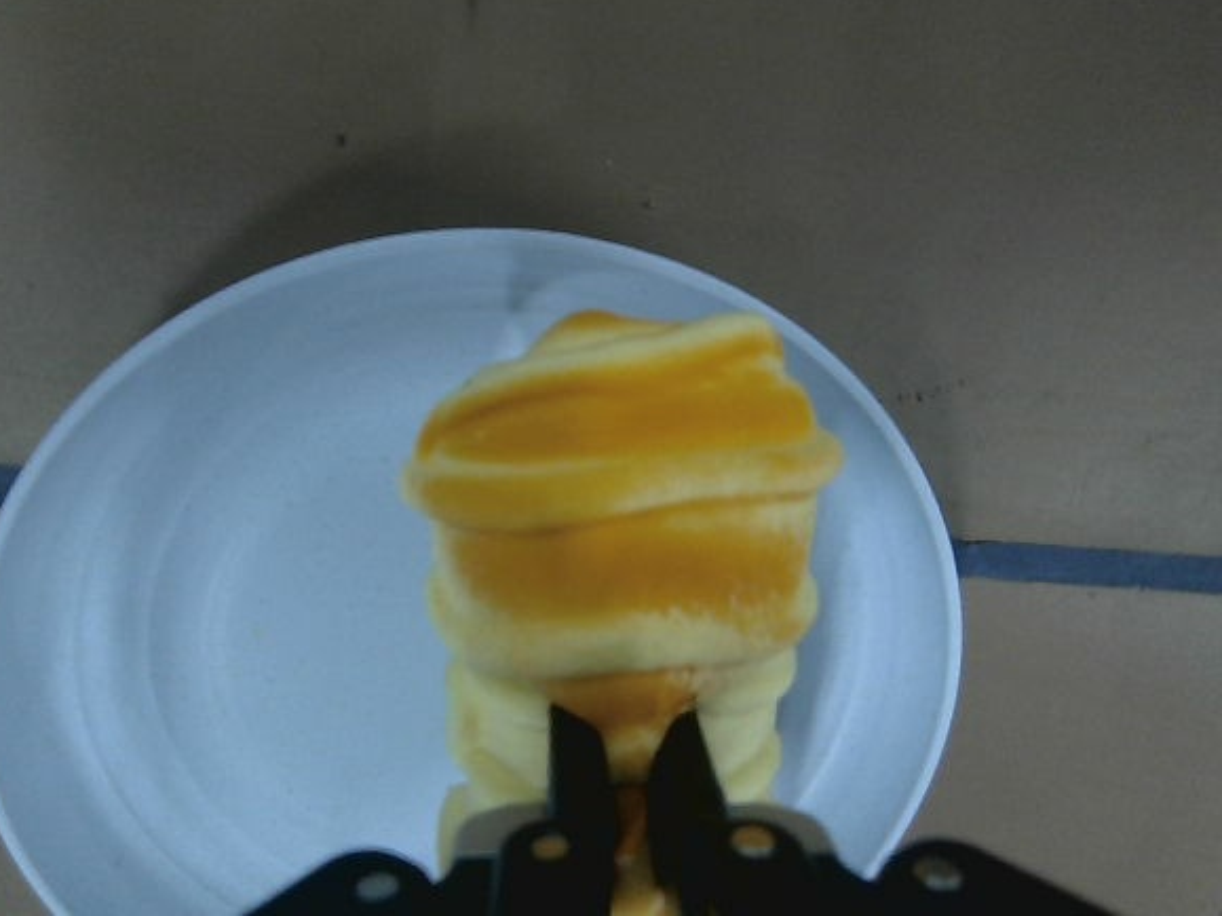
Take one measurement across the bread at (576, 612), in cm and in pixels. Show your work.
True span ≈ 5.6 cm
Edges: (431, 612), (813, 612)
Span in the image = 813 − 431 = 382 px
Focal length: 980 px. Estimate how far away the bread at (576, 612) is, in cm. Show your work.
Depth = focal length × true span ÷ span in the image = 980 × 5.6 ÷ 382 = 14.4 cm
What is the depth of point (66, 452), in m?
0.177
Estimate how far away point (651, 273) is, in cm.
17.5
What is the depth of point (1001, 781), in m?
0.255
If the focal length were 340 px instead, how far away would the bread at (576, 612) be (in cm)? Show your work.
Depth = focal length × true span ÷ span in the image = 340 × 5.6 ÷ 382 = 5.0 cm
